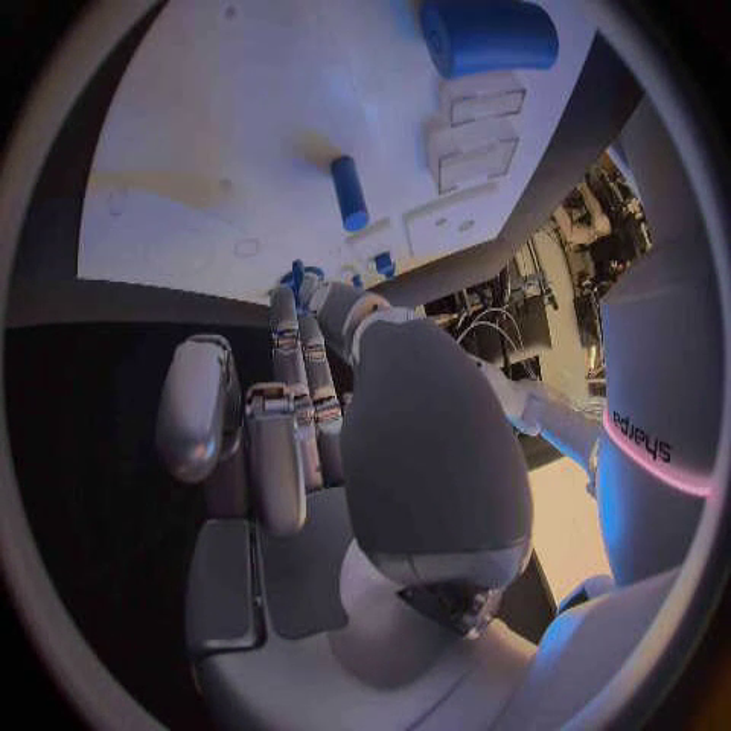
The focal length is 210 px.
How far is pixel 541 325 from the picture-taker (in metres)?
1.214

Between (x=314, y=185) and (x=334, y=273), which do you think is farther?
(x=334, y=273)

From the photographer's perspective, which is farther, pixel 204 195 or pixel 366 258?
pixel 366 258

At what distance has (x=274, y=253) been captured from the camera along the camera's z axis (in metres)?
0.190

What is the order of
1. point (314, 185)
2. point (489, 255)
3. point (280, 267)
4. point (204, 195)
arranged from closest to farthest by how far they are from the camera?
point (204, 195) < point (314, 185) < point (280, 267) < point (489, 255)

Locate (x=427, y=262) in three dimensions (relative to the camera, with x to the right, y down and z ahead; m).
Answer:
(0.118, -0.147, 0.343)

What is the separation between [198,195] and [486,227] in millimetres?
350

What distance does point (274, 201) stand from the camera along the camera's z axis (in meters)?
0.127

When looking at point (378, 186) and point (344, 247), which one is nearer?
point (378, 186)

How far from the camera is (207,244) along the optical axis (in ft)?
0.449

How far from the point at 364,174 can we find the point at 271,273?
14.5 centimetres

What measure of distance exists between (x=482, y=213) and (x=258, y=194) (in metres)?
0.260

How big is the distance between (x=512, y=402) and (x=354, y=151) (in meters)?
0.543

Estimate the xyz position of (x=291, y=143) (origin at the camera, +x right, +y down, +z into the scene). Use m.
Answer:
(-0.040, -0.101, 0.087)

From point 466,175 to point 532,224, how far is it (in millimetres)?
286

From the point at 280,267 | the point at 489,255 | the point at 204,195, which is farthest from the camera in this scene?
the point at 489,255

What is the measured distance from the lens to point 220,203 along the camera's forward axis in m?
0.104

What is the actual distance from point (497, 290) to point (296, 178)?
823mm

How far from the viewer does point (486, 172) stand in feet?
0.411

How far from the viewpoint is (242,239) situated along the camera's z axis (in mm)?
151

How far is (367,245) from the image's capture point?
0.233 m

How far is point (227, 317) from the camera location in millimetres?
324

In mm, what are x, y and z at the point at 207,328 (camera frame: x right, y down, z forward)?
(-260, -50, 289)
